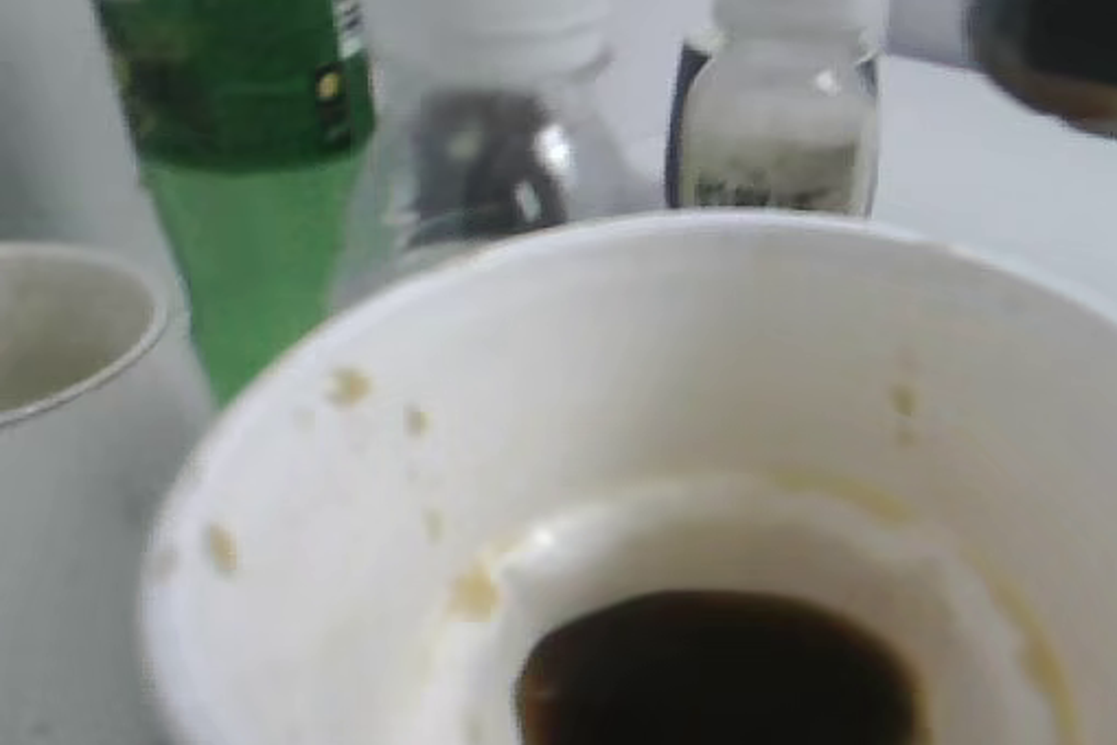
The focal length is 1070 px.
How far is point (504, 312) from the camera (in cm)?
8.5
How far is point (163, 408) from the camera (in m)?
0.210
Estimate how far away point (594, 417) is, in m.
0.094
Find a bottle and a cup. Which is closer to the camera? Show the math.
Bottle: at (780, 117), depth ≈ 28.1 cm
Cup: at (104, 408), depth ≈ 19.7 cm
Depths: 19.7 < 28.1
Closer: cup
